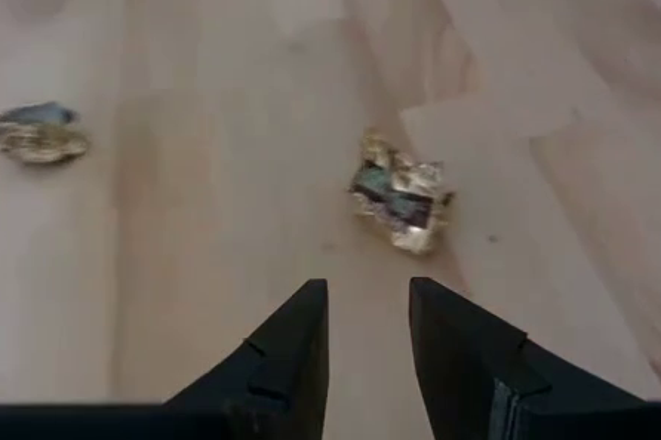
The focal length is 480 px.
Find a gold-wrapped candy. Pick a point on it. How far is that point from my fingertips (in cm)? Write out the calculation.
Where the fingertips would meet: at (363, 301), depth ≈ 11.0 cm
Gold-wrapped candy: at (396, 188), depth ≈ 18.7 cm
Ahead = object depth - fingertip depth = 18.7 - 11.0 = 7.7 cm
Right of the fingertips ≈ 2.0 cm
Down from the fingertips ≈ -3.0 cm
Distance = sqrt(ahead^2 + right^2 + down^2) = sqrt(7.7^2 + 2.0^2 + (-3.0)^2) = 8.5 cm
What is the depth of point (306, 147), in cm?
22.4
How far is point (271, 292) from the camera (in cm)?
18.9
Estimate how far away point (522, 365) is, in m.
0.066
